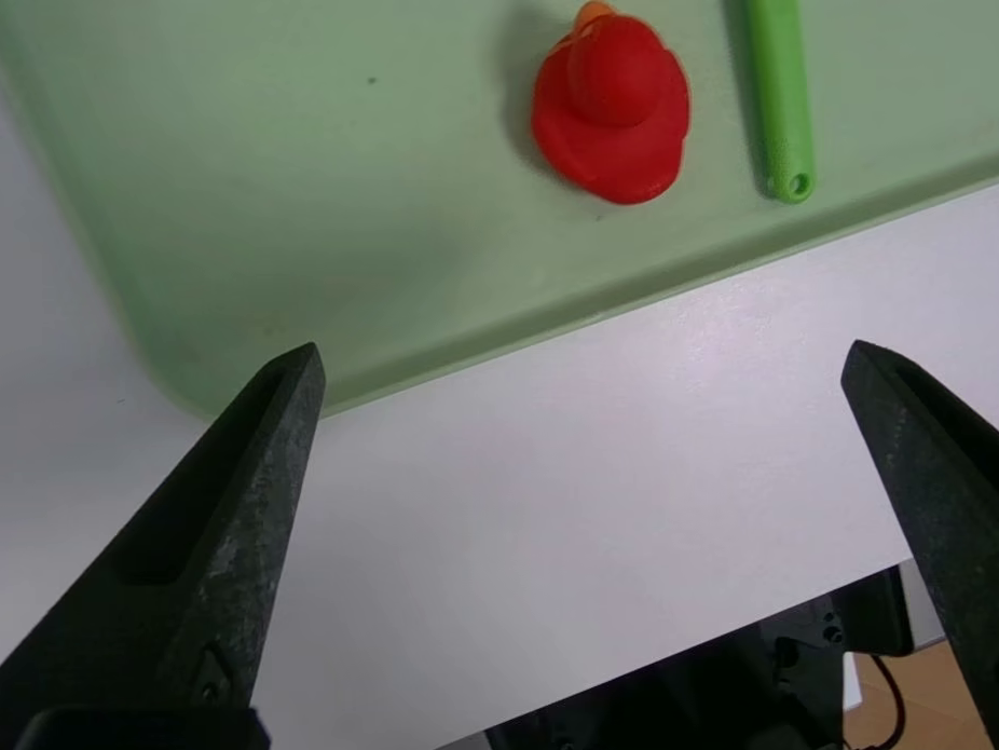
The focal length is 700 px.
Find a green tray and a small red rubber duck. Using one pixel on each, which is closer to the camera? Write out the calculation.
Green tray: at (308, 187), depth ≈ 20.6 cm
Small red rubber duck: at (610, 106), depth ≈ 18.1 cm
Compare the depths: 18.1 < 20.6
Closer: small red rubber duck
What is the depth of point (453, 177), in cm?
21.3
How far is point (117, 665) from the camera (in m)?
0.065
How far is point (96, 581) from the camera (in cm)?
7.3
